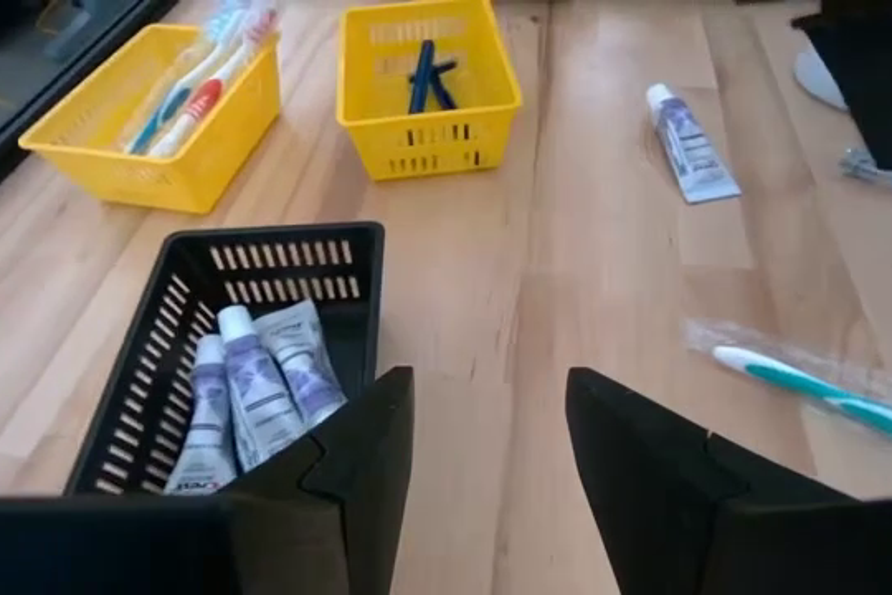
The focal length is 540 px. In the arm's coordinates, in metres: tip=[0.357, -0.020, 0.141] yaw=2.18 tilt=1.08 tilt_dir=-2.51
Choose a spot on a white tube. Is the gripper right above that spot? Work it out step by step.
White tube: pixel (686, 147)
Spot straight below the gripper: (483, 583)
Error right in the picture ~ 0.146 m
Error up in the picture ~ 0.255 m
Picture right, in the arm's axes = (cos(yaw), sin(yaw)) = (cos(2.18), sin(2.18)) = (-0.572, 0.820)
Picture up, in the arm's axes = (-sin(yaw), cos(yaw)) = (-0.820, -0.572)
Move = error right * picture right + error up * picture up = 0.146 * (-0.572, 0.820) + 0.255 * (-0.820, -0.572) = (-0.293, -0.026) m
Target = tip + move = (0.357, -0.020) + (-0.293, -0.026) = (0.064, -0.046) m
Length of the move = sqrt((-0.293)**2 + (-0.026)**2) = 0.294 m
Lined up (within 0.02 m)? 0.294 >= 0.02, so no
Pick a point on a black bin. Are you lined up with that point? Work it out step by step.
Black bin: pixel (161, 357)
Spot straight below the gripper: (483, 583)
Error right in the picture ~ -0.148 m
Error up in the picture ~ 0.087 m
Picture right, in the arm's axes = (cos(yaw), sin(yaw)) = (cos(2.18), sin(2.18)) = (-0.572, 0.820)
Picture up, in the arm's axes = (-sin(yaw), cos(yaw)) = (-0.820, -0.572)
Move = error right * picture right + error up * picture up = -0.148 * (-0.572, 0.820) + 0.087 * (-0.820, -0.572) = (0.013, -0.171) m
Target = tip + move = (0.357, -0.020) + (0.013, -0.171) = (0.370, -0.191) m
Length of the move = sqrt(0.013**2 + (-0.171)**2) = 0.171 m
Lined up (within 0.02 m)? 0.171 >= 0.02, so no
